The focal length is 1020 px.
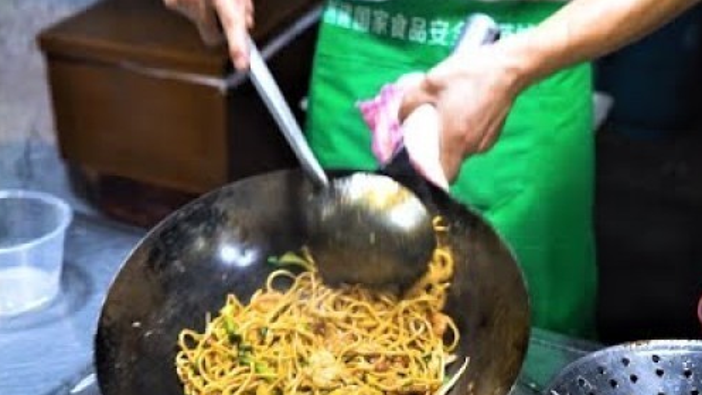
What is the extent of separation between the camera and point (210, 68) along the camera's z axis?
5.69 feet

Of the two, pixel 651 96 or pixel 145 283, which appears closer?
pixel 145 283

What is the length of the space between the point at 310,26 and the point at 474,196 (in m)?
0.70

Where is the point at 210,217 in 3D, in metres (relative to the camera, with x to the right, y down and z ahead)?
(-0.15, 0.02, 1.08)

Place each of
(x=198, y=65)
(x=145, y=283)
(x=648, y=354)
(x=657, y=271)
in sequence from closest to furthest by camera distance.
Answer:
(x=648, y=354) → (x=145, y=283) → (x=198, y=65) → (x=657, y=271)

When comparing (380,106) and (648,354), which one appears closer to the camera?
(648,354)

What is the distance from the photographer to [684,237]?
8.71ft

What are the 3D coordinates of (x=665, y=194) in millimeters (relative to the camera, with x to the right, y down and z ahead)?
(857, -8, 2764)

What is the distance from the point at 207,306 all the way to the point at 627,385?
44cm

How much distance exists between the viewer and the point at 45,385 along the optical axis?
113cm

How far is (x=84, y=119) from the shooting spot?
6.09ft

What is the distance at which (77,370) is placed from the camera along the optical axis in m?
1.14

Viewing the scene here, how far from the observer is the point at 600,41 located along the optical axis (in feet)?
3.85

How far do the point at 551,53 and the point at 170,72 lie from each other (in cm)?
80

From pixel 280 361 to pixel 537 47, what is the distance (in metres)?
0.46

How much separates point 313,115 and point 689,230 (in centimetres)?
146

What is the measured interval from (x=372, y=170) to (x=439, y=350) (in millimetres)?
201

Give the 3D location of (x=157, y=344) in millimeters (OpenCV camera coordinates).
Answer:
(-194, 147, 1019)

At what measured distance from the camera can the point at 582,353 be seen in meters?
1.10

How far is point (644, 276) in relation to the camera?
256 cm

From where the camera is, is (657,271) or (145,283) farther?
(657,271)

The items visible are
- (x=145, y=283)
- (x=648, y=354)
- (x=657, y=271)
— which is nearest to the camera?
(x=648, y=354)

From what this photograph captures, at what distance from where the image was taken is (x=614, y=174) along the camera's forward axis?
9.23 ft
